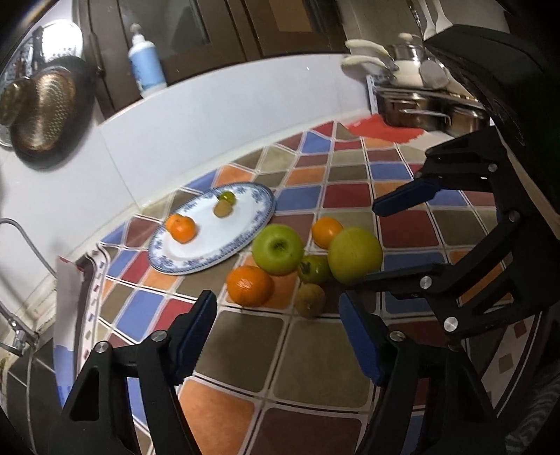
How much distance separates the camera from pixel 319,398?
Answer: I'd say 11.8 cm.
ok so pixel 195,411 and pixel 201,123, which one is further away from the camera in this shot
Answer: pixel 201,123
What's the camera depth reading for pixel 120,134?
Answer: 29.8 cm, roughly.
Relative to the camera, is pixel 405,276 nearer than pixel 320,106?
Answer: yes
